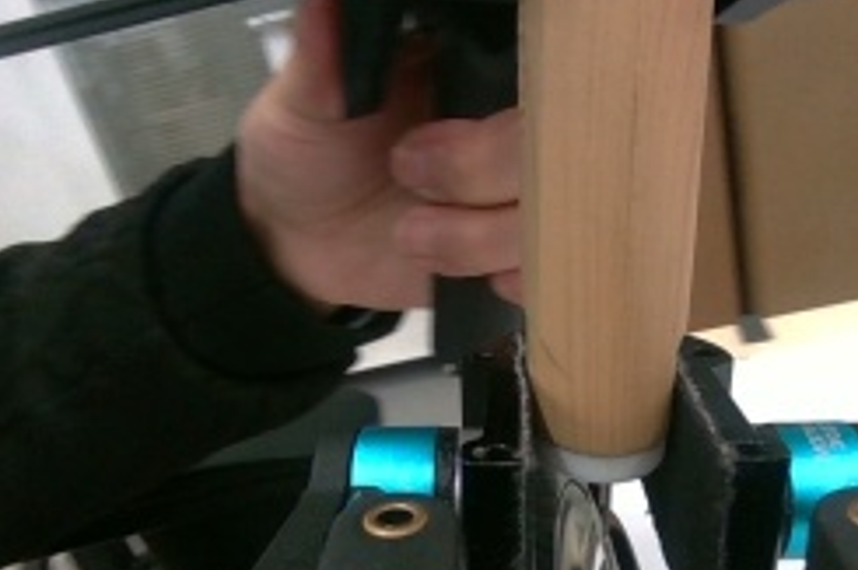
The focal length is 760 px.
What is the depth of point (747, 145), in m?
1.73
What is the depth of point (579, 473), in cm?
9.8
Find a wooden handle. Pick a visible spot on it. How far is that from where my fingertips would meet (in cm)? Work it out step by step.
Where the fingertips would meet: pixel (570, 414), depth ~ 11.2 cm
Wooden handle: pixel (618, 5), depth ~ 7.7 cm
Forward = object depth - fingertip depth = 7.7 - 11.2 = -3.5 cm
Right of the fingertips ~ 0.2 cm
Down from the fingertips ~ -4.3 cm
Total distance = sqrt(forward**2 + right**2 + down**2) = sqrt((-3.5)**2 + 0.2**2 + (-4.3)**2) = 5.5 cm
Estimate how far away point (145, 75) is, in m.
2.10
